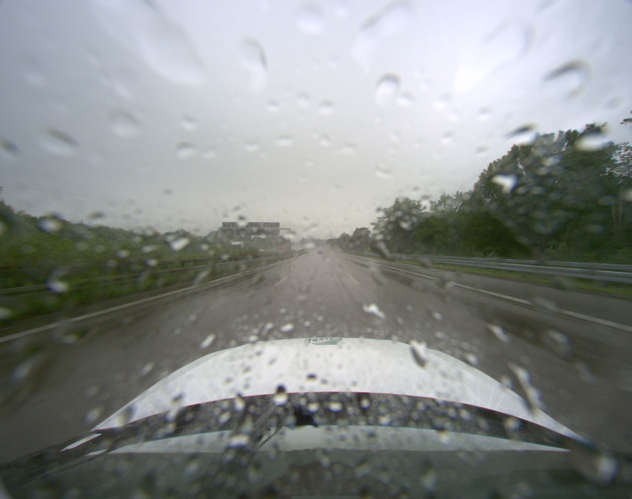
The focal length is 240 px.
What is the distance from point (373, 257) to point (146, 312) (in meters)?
35.4

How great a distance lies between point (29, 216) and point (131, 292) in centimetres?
6682

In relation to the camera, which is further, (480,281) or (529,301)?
(480,281)

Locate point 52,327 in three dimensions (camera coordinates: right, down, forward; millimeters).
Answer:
(-5636, 1642, 4967)

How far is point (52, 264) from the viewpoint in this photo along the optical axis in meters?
6.31

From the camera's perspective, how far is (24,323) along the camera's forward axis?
17.4ft

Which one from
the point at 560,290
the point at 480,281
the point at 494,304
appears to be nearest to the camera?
the point at 494,304

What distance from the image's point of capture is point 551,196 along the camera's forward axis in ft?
80.3

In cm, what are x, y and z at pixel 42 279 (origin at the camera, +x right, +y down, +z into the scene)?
(-720, 81, 613)

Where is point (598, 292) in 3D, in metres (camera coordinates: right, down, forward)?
(8.66, 1.38, 7.35)

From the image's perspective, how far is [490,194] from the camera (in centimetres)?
3025

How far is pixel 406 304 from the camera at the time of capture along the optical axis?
6.52 metres

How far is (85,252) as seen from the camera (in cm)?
700

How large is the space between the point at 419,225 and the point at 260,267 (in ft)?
144

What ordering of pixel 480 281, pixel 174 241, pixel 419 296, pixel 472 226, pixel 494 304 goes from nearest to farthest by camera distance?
pixel 494 304 → pixel 419 296 → pixel 480 281 → pixel 472 226 → pixel 174 241

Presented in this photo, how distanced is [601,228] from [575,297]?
22785mm

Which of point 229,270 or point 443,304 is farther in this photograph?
point 229,270

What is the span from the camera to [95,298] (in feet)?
23.4

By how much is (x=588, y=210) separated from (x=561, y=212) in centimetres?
213

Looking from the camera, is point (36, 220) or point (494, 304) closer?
point (494, 304)

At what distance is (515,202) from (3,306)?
3853 cm

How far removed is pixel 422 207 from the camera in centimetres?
6378

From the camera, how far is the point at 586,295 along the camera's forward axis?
708cm
